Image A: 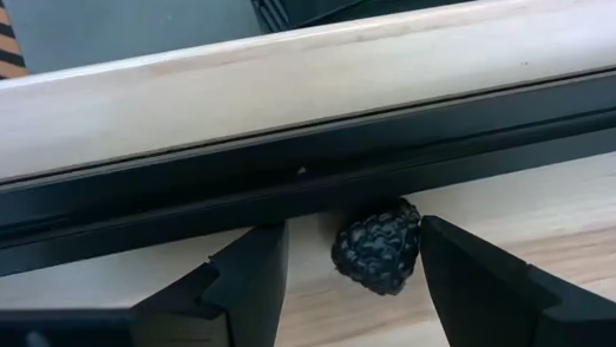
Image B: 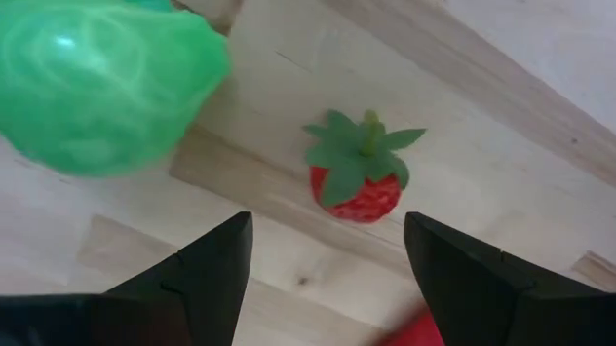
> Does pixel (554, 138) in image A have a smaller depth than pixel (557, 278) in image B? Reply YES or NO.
NO
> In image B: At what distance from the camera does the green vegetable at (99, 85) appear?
Roughly 70 millimeters
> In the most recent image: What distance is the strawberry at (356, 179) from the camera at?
Roughly 96 millimeters
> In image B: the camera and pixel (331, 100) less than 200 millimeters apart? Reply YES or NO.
YES
